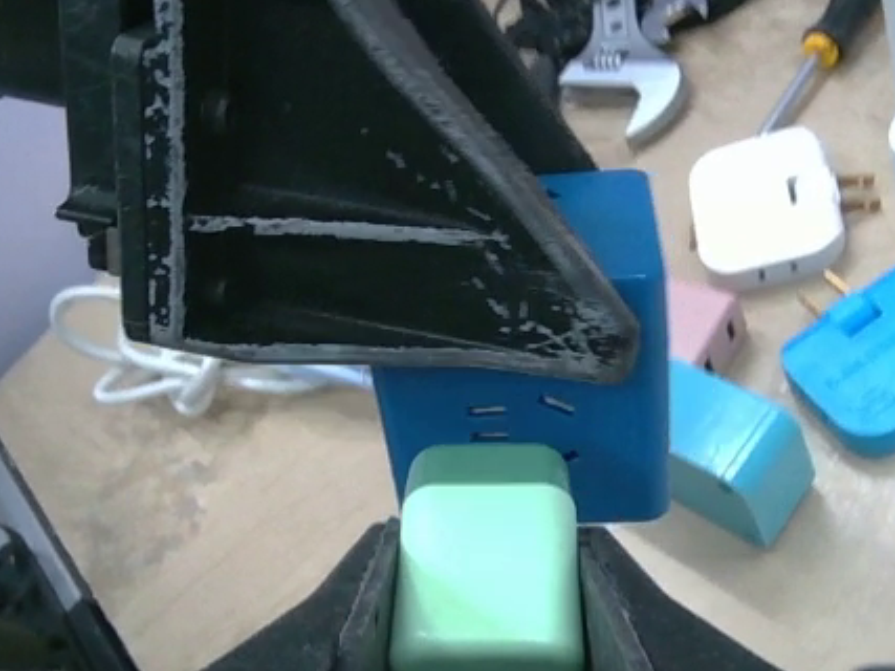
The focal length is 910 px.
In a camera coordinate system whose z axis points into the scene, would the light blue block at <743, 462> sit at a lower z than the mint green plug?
no
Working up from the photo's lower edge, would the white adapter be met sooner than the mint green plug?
no
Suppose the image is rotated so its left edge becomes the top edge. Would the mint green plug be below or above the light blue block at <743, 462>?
above
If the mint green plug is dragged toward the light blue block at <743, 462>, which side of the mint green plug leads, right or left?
right
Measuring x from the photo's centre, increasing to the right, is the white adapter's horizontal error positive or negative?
positive
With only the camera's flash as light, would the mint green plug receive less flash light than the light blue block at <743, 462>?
no
